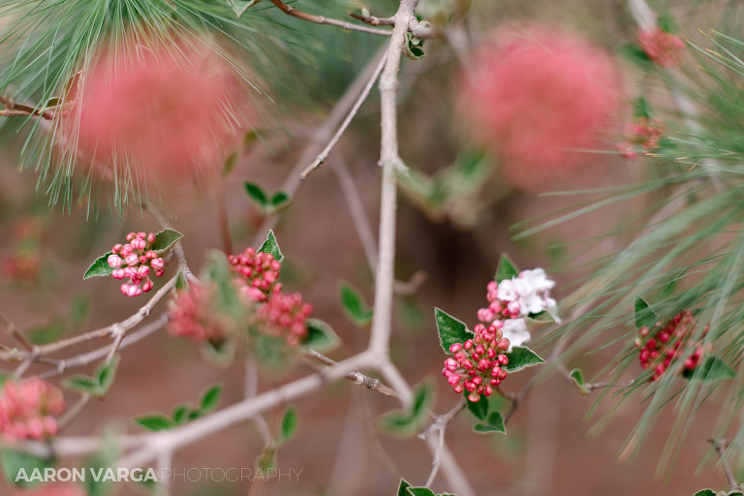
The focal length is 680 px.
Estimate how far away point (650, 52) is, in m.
0.467
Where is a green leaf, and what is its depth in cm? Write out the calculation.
Pixel: (710, 370)
Edge pixels: (682, 373), (731, 369)
Apparent span = √((731 − 682)² + (373 − 369)²) = 49 px
Actual span ≈ 2.4 cm
Depth = focal length × actual span / apparent span = 680 × 2.4 / 49 = 33.3 cm
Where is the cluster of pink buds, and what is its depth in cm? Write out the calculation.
Pixel: (478, 362)
Edge pixels: (458, 392), (499, 329)
Apparent span = √((499 − 458)² + (392 − 329)²) = 75 px
Actual span ≈ 3.7 cm
Depth = focal length × actual span / apparent span = 680 × 3.7 / 75 = 33.5 cm
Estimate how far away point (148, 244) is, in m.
0.347
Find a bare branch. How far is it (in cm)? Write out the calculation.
Pixel: (346, 121)
Edge pixels: (303, 180), (387, 55)
Apparent span = √((387 − 303)² + (180 − 55)²) = 151 px
Actual span ≈ 7.3 cm
Depth = focal length × actual span / apparent span = 680 × 7.3 / 151 = 32.9 cm
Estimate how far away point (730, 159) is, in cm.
35.9
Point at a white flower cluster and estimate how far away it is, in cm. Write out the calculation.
Pixel: (522, 303)
Edge pixels: (502, 331), (544, 270)
Apparent span = √((544 − 502)² + (331 − 270)²) = 74 px
Actual span ≈ 4.0 cm
Depth = focal length × actual span / apparent span = 680 × 4.0 / 74 = 36.8 cm
